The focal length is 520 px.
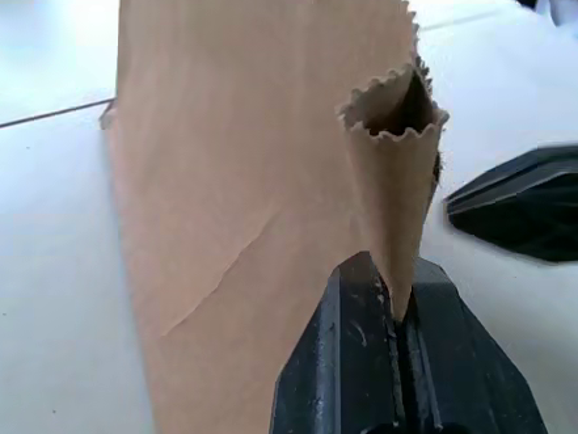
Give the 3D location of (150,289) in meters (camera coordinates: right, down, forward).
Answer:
(-0.048, 0.025, 0.183)

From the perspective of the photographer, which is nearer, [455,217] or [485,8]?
[455,217]

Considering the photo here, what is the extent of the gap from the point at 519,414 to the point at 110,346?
0.488 ft

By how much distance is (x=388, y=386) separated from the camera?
2.32 inches

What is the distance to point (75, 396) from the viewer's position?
0.165m

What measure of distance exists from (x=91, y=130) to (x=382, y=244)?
222mm

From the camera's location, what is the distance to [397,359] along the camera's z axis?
6.4 cm

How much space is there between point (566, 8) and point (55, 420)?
3.026 feet

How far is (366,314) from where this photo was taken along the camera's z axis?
0.067 meters

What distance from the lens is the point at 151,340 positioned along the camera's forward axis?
17.7 centimetres

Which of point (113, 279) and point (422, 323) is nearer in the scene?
point (422, 323)

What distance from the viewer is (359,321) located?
66 millimetres

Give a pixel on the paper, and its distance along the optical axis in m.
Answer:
[389,184], 0.062 m

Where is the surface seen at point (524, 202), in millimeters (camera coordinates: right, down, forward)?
(63, -4, 133)

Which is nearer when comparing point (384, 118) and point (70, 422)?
point (384, 118)

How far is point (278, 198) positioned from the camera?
12.6 cm

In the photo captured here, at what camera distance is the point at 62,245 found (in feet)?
0.666
